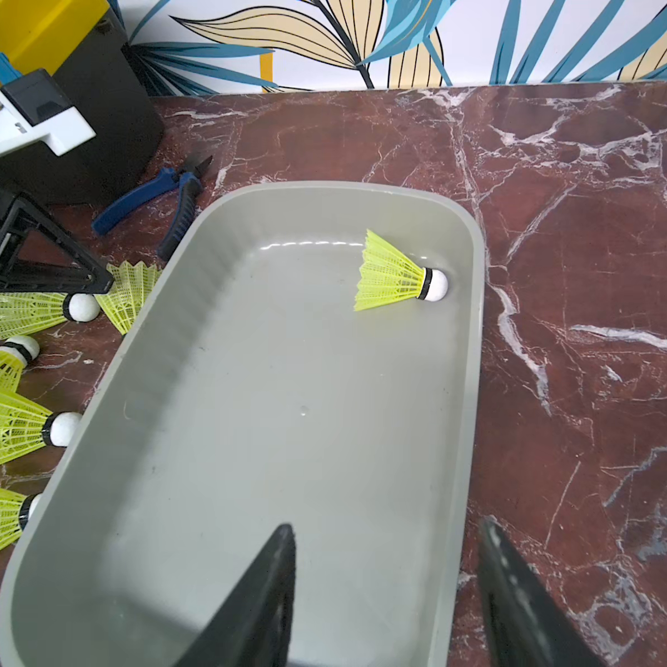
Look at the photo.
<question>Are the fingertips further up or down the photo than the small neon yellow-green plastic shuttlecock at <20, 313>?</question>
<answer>down</answer>
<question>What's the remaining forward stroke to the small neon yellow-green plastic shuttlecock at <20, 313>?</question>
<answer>0.251 meters</answer>
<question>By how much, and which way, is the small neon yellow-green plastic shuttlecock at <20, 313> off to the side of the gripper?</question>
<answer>left by 0.340 meters</answer>
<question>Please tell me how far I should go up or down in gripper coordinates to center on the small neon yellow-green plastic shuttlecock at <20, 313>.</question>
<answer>down by 0.055 meters</answer>
